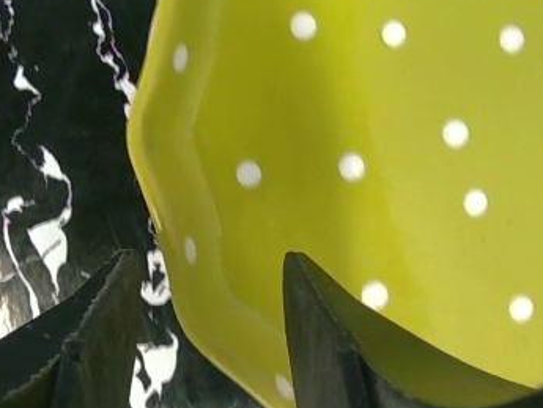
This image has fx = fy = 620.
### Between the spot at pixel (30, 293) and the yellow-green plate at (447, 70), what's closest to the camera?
That's the yellow-green plate at (447, 70).

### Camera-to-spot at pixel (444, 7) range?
175 mm.

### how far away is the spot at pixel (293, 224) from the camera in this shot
Looks like 171 mm.

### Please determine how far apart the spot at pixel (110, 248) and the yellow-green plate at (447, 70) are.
About 135 mm.

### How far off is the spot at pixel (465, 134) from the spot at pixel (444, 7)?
About 36 mm.

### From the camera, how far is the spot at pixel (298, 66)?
The depth is 170 mm.

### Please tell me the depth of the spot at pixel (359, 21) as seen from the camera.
Roughly 173 mm.

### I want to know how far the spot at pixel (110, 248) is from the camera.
232 mm from the camera.

